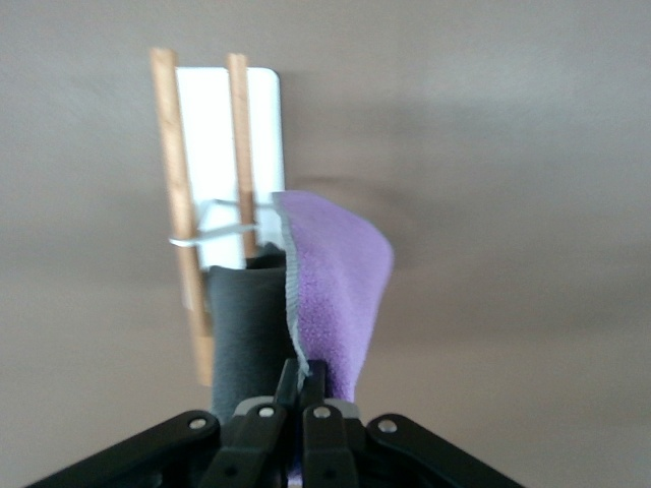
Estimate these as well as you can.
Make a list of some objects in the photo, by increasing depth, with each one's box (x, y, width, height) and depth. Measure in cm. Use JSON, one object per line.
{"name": "dark gray cloth", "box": [206, 244, 90, 180], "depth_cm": 22.0}
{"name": "wooden stick", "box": [151, 49, 63, 336], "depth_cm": 23.4}
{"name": "wooden stick", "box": [227, 54, 30, 204], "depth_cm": 26.2}
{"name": "white plastic board", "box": [177, 68, 108, 200], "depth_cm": 35.8}

